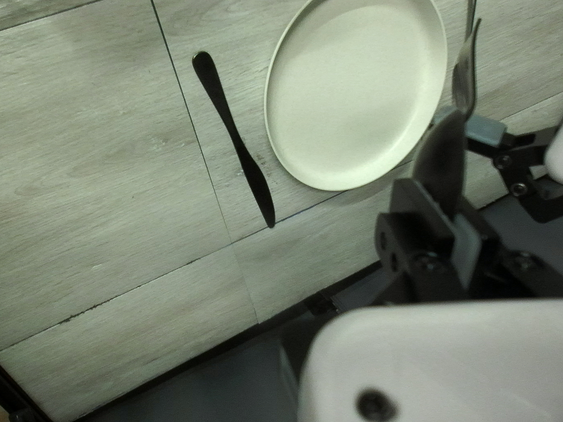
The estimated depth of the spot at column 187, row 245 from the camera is 51.5 cm.
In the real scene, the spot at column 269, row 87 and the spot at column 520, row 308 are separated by 41.5 cm, point to point.
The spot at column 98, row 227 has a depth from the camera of 45.2 cm.
